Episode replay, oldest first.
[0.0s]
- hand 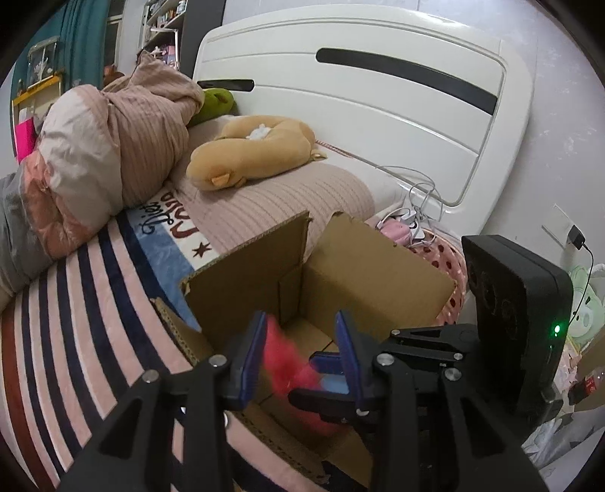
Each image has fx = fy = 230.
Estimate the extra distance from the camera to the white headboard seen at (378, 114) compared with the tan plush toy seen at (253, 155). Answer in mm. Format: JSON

{"estimate_mm": 90}

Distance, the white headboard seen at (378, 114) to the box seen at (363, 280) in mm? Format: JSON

{"estimate_mm": 509}

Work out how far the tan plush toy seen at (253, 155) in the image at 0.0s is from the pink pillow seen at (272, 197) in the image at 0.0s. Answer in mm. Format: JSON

{"estimate_mm": 110}

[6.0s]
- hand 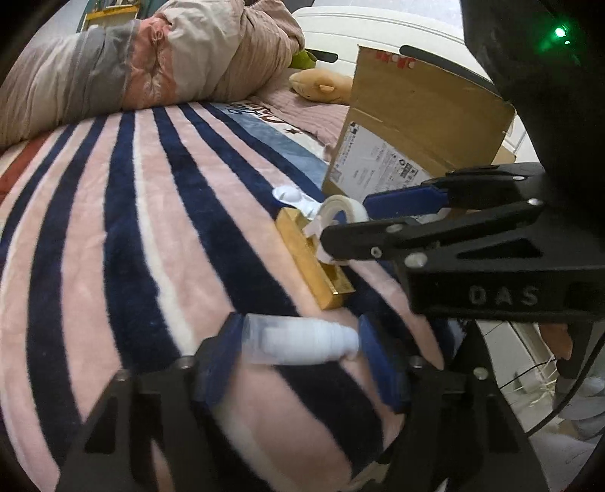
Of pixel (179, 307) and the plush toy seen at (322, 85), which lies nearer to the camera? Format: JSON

{"estimate": "pixel (179, 307)"}

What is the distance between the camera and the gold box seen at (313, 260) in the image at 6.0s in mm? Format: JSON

{"estimate_mm": 153}

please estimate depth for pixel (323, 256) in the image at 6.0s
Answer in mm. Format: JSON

{"estimate_mm": 135}

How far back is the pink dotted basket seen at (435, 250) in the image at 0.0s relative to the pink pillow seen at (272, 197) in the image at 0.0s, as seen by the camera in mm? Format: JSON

{"estimate_mm": 68}

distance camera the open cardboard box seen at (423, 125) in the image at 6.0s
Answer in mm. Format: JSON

{"estimate_mm": 141}

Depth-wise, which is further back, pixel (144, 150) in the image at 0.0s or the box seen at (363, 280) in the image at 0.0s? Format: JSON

{"estimate": "pixel (144, 150) in the image at 0.0s"}

